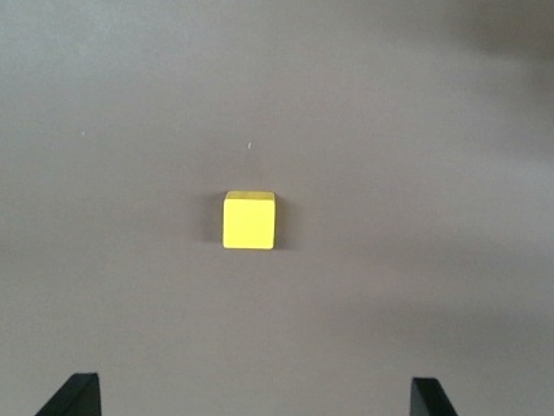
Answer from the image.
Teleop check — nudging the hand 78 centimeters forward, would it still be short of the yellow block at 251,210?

No.

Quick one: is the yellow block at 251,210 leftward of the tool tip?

Yes.

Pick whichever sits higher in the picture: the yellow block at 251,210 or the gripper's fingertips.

The yellow block at 251,210.

